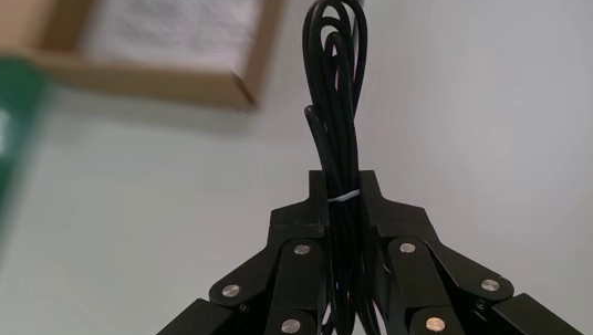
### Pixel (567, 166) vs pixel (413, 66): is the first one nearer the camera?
Yes.

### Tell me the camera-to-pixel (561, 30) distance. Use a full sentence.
Pixel (561, 30) sits 327 mm from the camera.

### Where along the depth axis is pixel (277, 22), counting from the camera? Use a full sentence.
Pixel (277, 22) has a depth from the camera of 367 mm.

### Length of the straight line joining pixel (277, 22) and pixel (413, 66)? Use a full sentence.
The distance from pixel (277, 22) to pixel (413, 66) is 107 mm.

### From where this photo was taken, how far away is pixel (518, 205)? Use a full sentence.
The camera is separated from pixel (518, 205) by 305 mm.

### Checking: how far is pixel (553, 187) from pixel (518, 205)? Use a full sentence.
Between pixel (553, 187) and pixel (518, 205), the distance is 25 mm.

